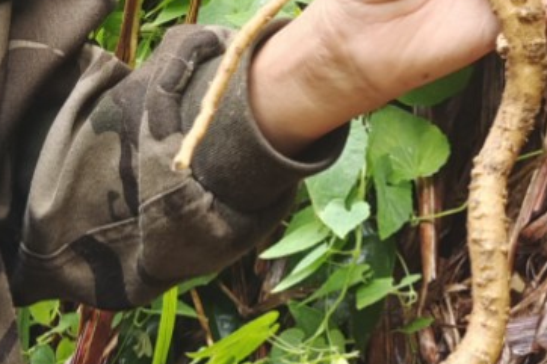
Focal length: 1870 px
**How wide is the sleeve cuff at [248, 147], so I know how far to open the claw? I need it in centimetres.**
The true width of the sleeve cuff at [248, 147] is 6.7 centimetres.

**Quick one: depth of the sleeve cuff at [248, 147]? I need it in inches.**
The z-distance from the camera to the sleeve cuff at [248, 147] is 31.8 inches.

